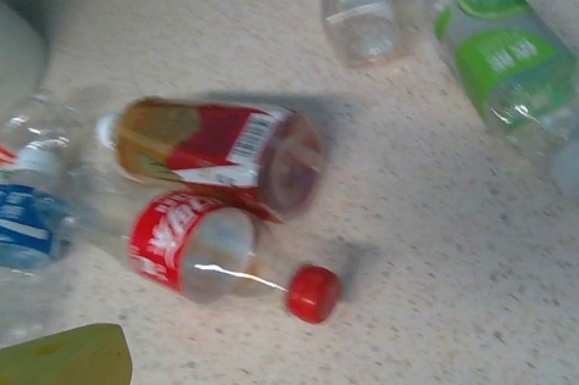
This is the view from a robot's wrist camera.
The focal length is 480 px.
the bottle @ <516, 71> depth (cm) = 26.0
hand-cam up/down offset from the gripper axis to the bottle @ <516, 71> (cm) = 0.6 up
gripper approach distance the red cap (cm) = 12.9
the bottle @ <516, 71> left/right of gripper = right
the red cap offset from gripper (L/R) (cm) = 2.4 left
